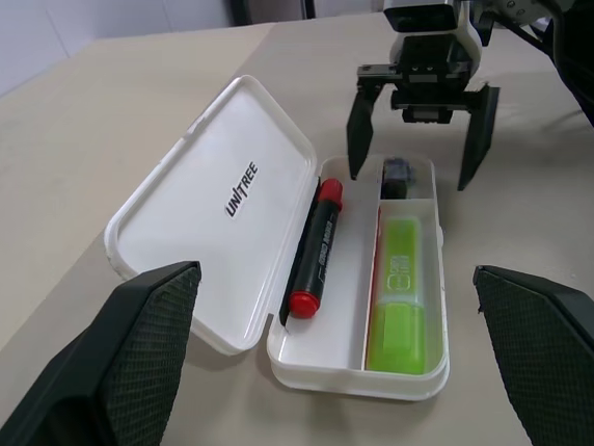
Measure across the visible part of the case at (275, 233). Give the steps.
Actual size ≈ 15.8 cm
Endpoints: (149, 174), (445, 314)
Apparent size = sqrt((445 - 149)^2 + (314 - 174)^2) = 327 px
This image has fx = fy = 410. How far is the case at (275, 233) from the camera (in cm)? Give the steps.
Depth = focal length * actual size / apparent size = 410 * 15.8 / 327 = 19.8 cm
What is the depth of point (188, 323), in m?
0.095
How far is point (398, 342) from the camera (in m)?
0.196
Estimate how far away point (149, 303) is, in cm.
7.3
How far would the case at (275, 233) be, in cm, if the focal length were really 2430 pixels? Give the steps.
Depth = focal length * actual size / apparent size = 2430 * 15.8 / 327 = 117.4 cm
